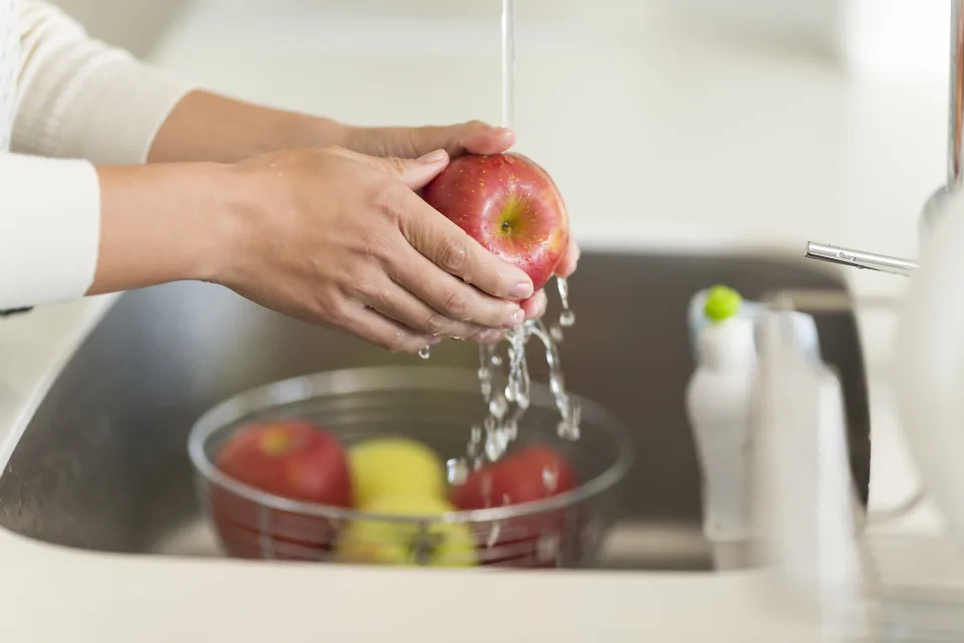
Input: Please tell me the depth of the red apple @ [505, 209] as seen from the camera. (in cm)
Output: 102.6
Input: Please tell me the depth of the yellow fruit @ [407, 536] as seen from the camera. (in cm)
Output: 110.5
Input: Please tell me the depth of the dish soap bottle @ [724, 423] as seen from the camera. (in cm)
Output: 117.1
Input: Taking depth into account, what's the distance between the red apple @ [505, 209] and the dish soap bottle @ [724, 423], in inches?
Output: 9.0
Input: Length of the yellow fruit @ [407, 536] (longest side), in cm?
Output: 7.3
